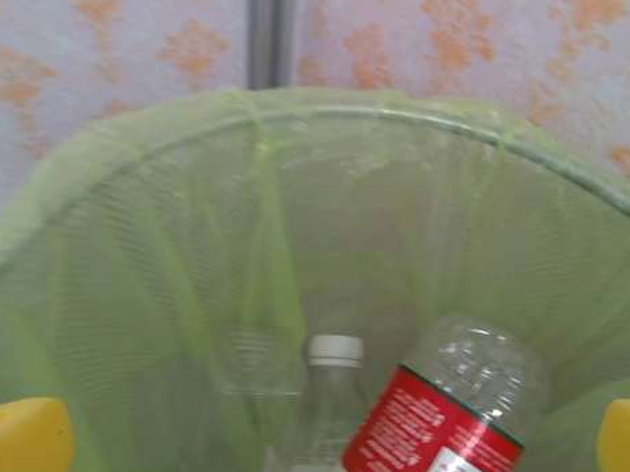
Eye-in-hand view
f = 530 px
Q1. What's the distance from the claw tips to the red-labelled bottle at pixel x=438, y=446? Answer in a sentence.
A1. The red-labelled bottle at pixel x=438, y=446 lies roughly 15.0 cm from the fingertips.

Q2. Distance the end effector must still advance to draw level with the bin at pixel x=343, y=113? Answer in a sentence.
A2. Projected onto the approach axis, the distance from the fingertips to the bin at pixel x=343, y=113 comes to 15.3 cm.

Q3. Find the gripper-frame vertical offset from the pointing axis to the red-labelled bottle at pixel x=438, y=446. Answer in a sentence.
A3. In gripper coordinates, the vertical correction needed to align with the red-labelled bottle at pixel x=438, y=446 is 11.0 cm down.

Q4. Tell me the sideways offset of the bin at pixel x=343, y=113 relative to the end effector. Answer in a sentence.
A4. The left/right gap between the gripper fingers and the bin at pixel x=343, y=113 measures 0.3 cm right.

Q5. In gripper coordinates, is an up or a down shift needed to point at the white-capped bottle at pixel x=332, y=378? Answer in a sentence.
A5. To aim directly at the white-capped bottle at pixel x=332, y=378, the end effector must shift, in its own frame, down.

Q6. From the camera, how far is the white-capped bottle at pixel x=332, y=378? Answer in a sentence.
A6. Judging by eye, the white-capped bottle at pixel x=332, y=378 is 31.6 cm from the camera.

